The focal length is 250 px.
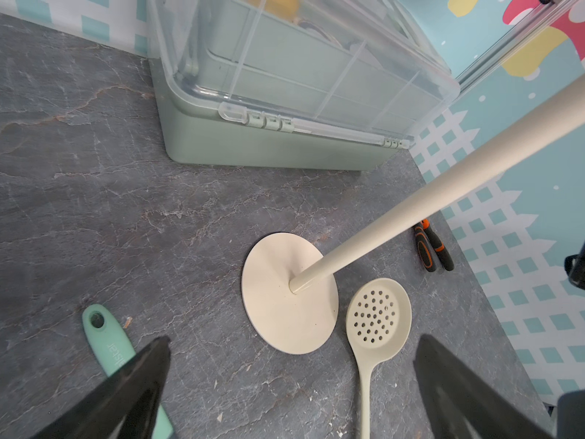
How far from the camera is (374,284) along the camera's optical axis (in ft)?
1.077

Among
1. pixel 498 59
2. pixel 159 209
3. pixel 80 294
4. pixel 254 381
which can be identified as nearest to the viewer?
pixel 80 294

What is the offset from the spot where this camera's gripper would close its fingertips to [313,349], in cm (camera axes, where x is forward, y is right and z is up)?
(19.6, 2.5, -9.4)

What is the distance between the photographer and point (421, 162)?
77.5 centimetres

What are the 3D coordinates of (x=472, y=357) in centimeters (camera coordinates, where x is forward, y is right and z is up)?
(45.8, 33.2, -23.8)

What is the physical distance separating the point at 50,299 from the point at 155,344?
174 millimetres

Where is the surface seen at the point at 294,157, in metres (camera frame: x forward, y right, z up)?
(0.358, 0.002, 0.086)

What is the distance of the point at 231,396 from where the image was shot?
0.753 ft

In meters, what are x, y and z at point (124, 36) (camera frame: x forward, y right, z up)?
(0.349, -0.245, 0.249)

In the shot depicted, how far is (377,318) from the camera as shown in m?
0.338

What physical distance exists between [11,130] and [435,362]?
358 millimetres

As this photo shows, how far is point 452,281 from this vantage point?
1.767ft

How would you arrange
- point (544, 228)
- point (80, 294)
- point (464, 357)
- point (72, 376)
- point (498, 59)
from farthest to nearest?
point (498, 59), point (544, 228), point (464, 357), point (80, 294), point (72, 376)

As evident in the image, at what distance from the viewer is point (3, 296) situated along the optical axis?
18.0 cm

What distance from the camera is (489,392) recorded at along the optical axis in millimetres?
68

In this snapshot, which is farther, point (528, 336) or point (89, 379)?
point (528, 336)

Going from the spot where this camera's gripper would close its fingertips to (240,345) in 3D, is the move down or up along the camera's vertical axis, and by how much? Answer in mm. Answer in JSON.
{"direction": "down", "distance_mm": 71}

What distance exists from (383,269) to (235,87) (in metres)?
0.354

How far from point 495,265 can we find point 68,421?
32.02 inches

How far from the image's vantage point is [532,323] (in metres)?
0.580

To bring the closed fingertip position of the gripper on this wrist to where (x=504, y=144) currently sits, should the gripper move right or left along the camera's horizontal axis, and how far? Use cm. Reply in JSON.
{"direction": "right", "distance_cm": 10.8}

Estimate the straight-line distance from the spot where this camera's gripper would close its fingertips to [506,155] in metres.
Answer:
0.137

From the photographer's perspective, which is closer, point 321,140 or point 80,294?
point 80,294

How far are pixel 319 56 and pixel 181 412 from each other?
31.8 centimetres

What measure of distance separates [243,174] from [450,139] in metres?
0.658

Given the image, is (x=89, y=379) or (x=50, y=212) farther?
(x=50, y=212)

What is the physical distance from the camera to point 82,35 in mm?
328
